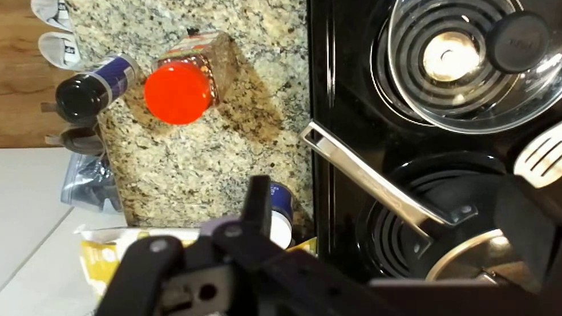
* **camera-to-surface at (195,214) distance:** 628 mm
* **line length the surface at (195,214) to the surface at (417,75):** 373 mm
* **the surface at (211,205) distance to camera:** 619 mm
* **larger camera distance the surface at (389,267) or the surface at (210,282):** The surface at (389,267)
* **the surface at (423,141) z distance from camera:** 487 mm
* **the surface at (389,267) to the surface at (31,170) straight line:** 1321 mm
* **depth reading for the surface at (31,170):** 1451 mm
